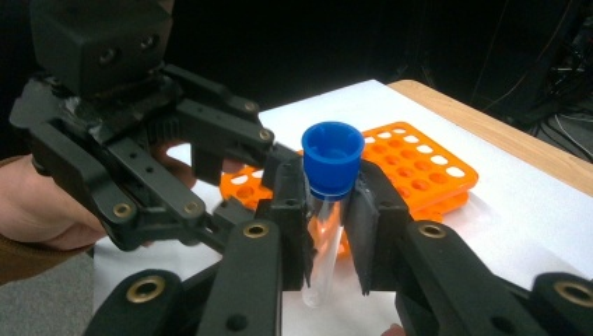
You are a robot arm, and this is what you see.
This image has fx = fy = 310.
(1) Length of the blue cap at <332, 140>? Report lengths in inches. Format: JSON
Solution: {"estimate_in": 0.7}
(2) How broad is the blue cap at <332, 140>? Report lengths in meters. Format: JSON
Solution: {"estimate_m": 0.013}
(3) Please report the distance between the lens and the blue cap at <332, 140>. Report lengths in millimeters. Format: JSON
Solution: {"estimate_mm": 73}
